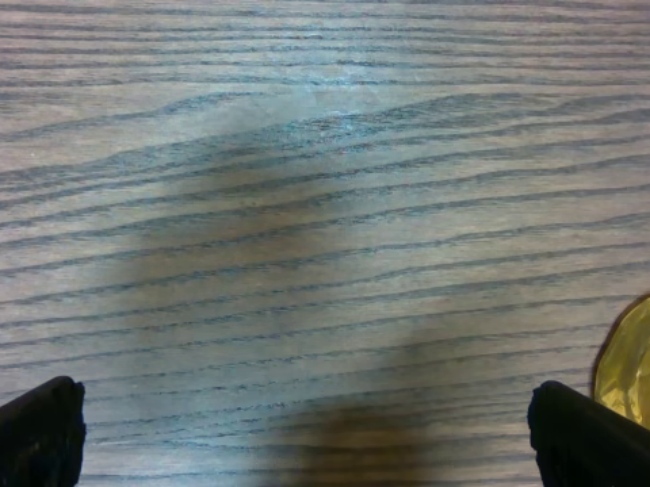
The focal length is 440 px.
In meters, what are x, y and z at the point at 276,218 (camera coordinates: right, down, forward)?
(-0.016, -0.008, 0.148)

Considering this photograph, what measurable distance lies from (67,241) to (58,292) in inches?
0.69

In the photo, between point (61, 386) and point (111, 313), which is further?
point (111, 313)

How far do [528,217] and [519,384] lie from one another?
0.063m

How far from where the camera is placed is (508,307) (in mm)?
160

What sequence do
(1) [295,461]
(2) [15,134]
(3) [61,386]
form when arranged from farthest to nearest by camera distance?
(1) [295,461]
(2) [15,134]
(3) [61,386]

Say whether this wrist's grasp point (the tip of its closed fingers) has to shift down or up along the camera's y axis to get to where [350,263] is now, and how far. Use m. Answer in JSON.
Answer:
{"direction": "up", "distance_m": 0.028}

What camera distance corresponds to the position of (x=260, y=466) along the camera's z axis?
15.8 cm

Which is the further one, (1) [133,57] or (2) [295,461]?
(2) [295,461]

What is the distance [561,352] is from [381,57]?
0.125 m

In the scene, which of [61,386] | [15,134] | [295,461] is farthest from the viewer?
[295,461]

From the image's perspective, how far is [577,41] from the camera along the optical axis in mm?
151

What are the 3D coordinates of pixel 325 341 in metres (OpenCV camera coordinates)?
(0.000, 0.035, 0.155)

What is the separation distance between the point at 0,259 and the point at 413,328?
0.462ft

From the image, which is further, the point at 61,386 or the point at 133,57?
the point at 133,57

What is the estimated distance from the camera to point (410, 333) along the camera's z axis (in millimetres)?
158

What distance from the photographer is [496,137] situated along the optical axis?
0.152 m

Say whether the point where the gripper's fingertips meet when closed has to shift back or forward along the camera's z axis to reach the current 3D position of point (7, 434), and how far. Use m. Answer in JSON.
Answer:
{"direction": "back", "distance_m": 0.024}

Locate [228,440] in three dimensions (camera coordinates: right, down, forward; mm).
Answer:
(-35, 70, 156)

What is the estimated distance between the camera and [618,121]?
0.156 meters

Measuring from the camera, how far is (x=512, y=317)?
161 millimetres

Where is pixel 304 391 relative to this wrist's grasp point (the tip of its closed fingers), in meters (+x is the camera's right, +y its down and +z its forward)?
(-0.006, 0.018, 0.061)

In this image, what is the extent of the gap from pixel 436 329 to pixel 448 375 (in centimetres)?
1.8

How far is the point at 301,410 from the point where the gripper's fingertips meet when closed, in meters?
0.068

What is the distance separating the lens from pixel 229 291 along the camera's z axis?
15.0 centimetres

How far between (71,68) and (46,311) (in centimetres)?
8.0

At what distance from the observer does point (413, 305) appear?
0.156m
